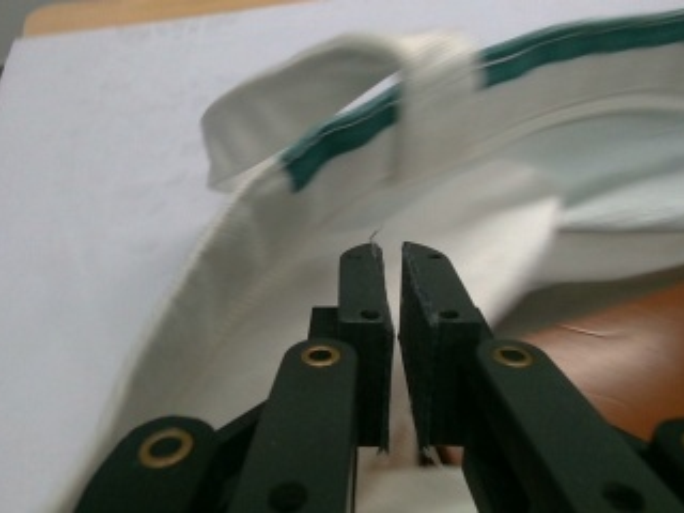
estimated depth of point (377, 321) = 8.0 centimetres
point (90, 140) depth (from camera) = 26.8 centimetres
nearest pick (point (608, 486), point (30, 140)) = point (608, 486)
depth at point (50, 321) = 19.8 centimetres
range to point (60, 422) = 17.3 centimetres
